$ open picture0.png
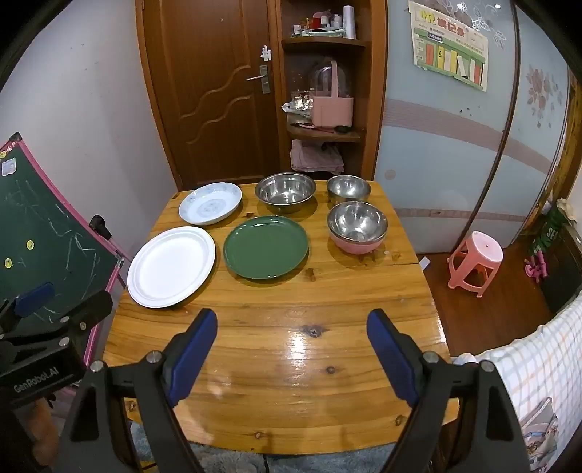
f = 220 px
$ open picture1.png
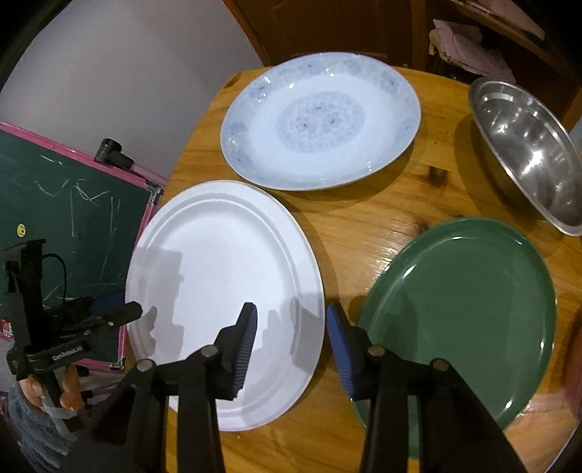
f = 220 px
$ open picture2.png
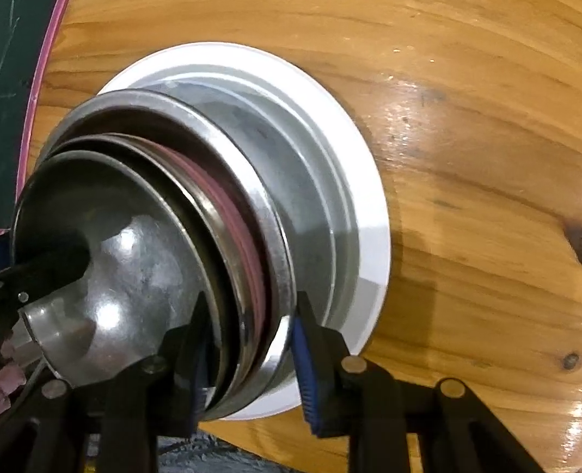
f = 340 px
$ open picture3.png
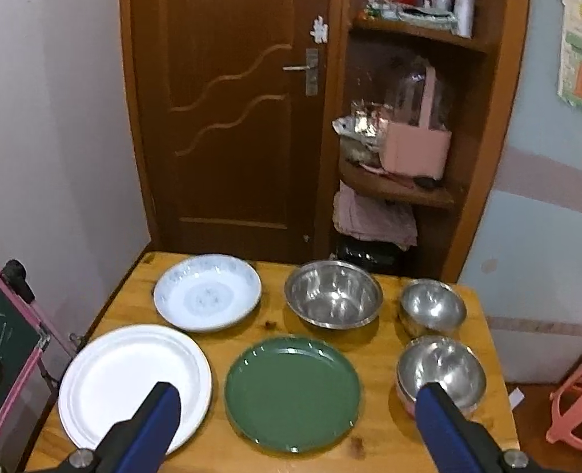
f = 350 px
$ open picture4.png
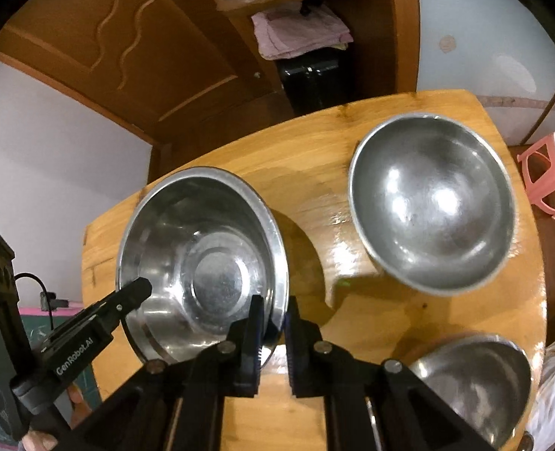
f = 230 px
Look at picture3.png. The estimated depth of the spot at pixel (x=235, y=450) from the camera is 35.6 cm.
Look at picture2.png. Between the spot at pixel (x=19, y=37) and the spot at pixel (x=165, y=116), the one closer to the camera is the spot at pixel (x=165, y=116).
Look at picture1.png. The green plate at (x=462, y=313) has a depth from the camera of 11.3 cm.
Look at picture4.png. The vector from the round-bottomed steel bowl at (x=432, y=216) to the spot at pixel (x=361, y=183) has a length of 5.6 cm.
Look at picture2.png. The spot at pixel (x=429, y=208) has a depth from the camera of 15.7 cm.
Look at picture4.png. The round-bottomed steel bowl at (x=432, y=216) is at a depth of 12.7 cm.
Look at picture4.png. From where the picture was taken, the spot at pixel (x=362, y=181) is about 12.5 cm away.
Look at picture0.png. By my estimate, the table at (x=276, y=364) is 31.1 cm from the camera.
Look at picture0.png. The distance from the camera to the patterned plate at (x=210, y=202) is 58.9 cm.
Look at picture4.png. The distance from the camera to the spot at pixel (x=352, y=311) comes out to 15.8 cm.
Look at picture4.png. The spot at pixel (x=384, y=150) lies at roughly 12.4 cm from the camera.
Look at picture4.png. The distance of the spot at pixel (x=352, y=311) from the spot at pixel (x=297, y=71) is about 70.2 cm.
